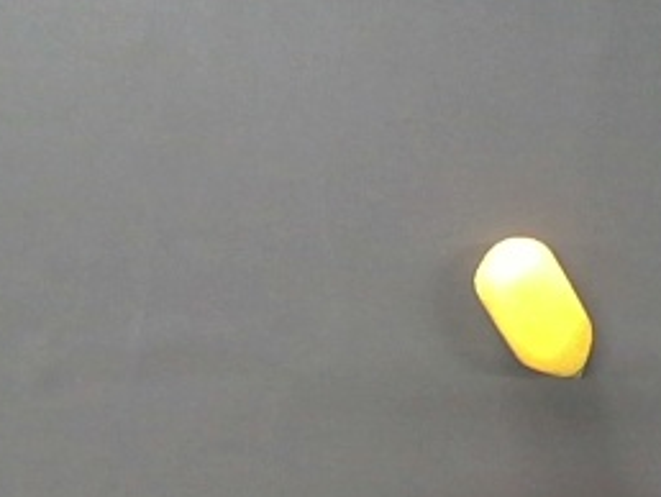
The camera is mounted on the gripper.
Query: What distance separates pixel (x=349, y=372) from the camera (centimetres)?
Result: 58.4 cm
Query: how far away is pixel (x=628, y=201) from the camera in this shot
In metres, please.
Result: 0.571 m
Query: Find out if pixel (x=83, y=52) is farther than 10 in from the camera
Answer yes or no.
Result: yes
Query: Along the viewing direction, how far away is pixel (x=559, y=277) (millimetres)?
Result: 542 mm
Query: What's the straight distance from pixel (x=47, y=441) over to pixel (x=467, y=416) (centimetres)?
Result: 25.2 cm
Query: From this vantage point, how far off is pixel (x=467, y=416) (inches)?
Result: 23.0 in
